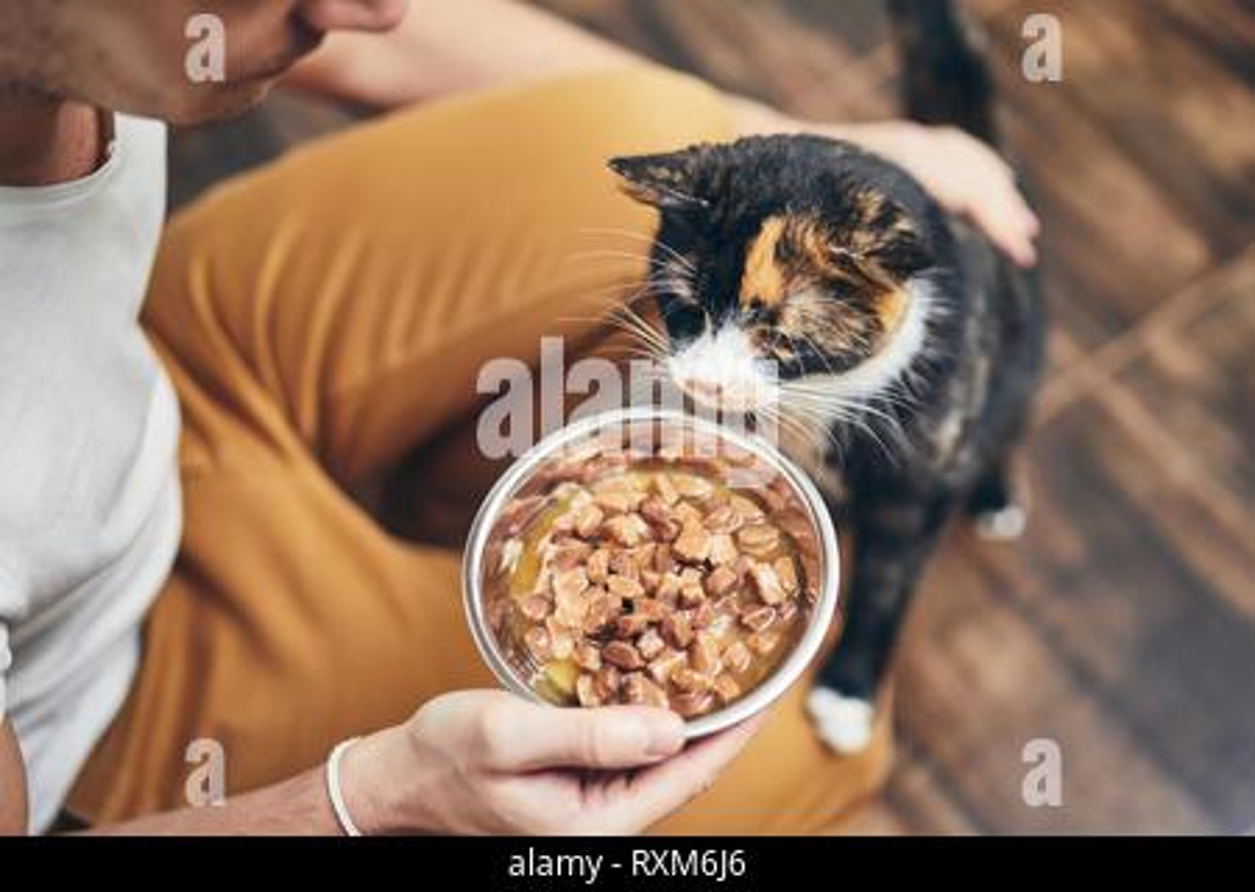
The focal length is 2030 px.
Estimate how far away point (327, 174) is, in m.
0.878
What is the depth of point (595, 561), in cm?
67.5
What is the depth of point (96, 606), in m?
0.795
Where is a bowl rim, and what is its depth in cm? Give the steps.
Pixel: (698, 425)
Edge pixels: (472, 522), (838, 595)
Size in the image = √((838 − 472)² + (595 − 522)²) = 373 px
Physical size ≈ 12.3 cm
Depth = focal length × physical size ÷ size in the image = 2030 × 12.3 ÷ 373 = 66.9 cm
